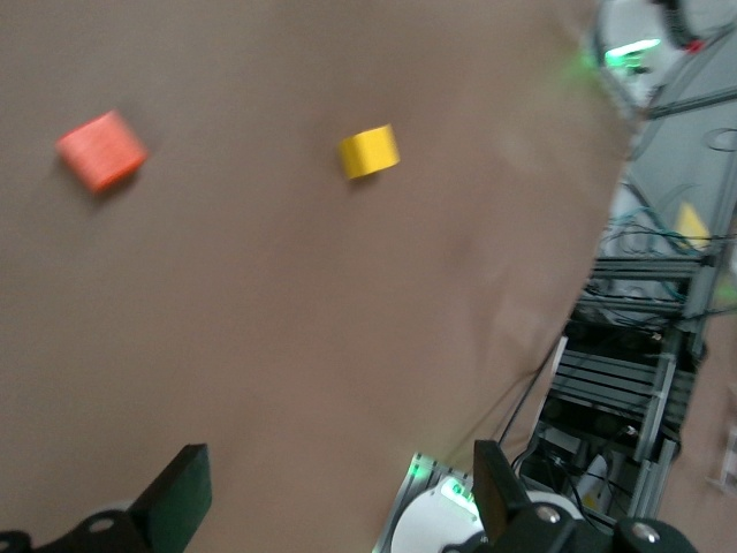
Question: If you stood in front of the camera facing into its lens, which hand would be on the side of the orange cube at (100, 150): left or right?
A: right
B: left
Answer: A

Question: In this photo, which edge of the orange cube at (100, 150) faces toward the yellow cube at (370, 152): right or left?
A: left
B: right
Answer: B

